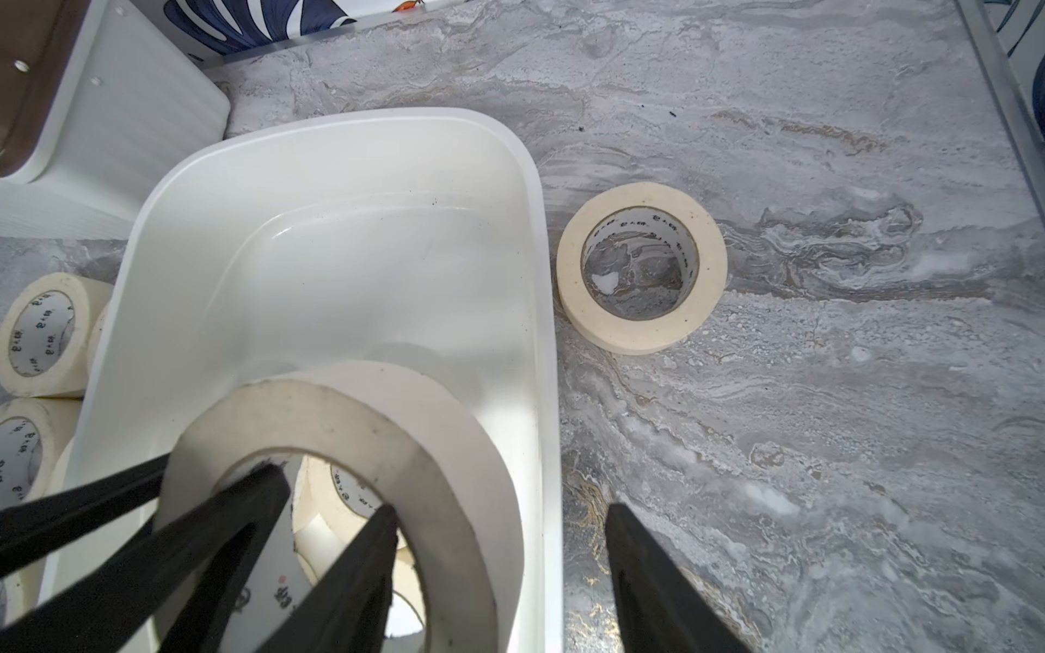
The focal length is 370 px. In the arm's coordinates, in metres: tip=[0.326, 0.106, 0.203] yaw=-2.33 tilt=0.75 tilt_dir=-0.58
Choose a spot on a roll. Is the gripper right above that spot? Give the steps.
Roll: at (644, 207)
Going straight down, the gripper lands at: (539, 478)
Error right in the picture ≈ 0.077 m
Error up in the picture ≈ 0.174 m
Picture right, in the arm's axes = (cos(yaw), sin(yaw)) = (cos(-2.33), sin(-2.33)) = (-0.688, -0.725)
Picture up, in the arm's axes = (-sin(yaw), cos(yaw)) = (0.725, -0.688)
Move = error right × picture right + error up × picture up = 0.077 × (-0.688, -0.725) + 0.174 × (0.725, -0.688) = (0.073, -0.176) m
Target = tip + move = (0.326, 0.106) + (0.073, -0.176) = (0.399, -0.070) m
Length of the move = √(0.073² + (-0.176)²) = 0.191 m
Lined up (within 0.02 m)? 0.191 ≥ 0.02, so no
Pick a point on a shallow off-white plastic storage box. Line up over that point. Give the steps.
Shallow off-white plastic storage box: at (332, 239)
Going straight down, the gripper lands at: (539, 478)
Error right in the picture ≈ -0.205 m
Error up in the picture ≈ 0.186 m
Picture right, in the arm's axes = (cos(yaw), sin(yaw)) = (cos(-2.33), sin(-2.33)) = (-0.688, -0.725)
Picture up, in the arm's axes = (-sin(yaw), cos(yaw)) = (0.725, -0.688)
Move = error right × picture right + error up × picture up = -0.205 × (-0.688, -0.725) + 0.186 × (0.725, -0.688) = (0.276, 0.021) m
Target = tip + move = (0.326, 0.106) + (0.276, 0.021) = (0.602, 0.127) m
Length of the move = √(0.276² + 0.021²) = 0.277 m
Lined up before moving (within 0.02 m)? 0.277 ≥ 0.02, so no
